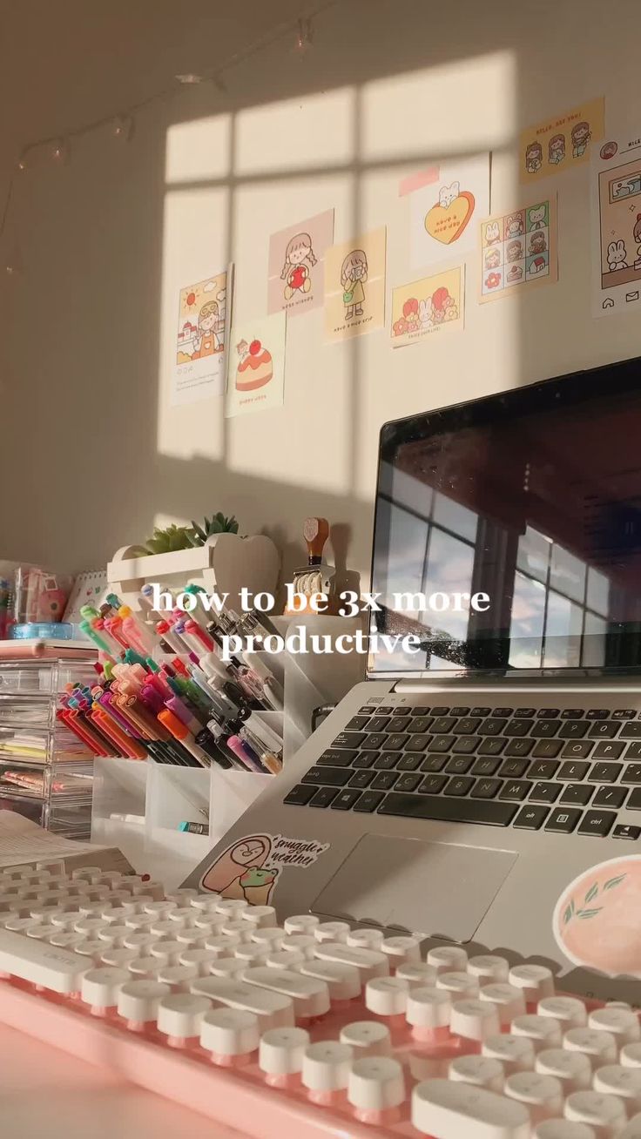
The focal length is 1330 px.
| greater camera distance (the white desk organizer seen at x=199, y=568, the laptop trackpad seen at x=417, y=886) | The white desk organizer. |
| the mug sticker on laptop seen at x=259, y=866 long side | 68 mm. |
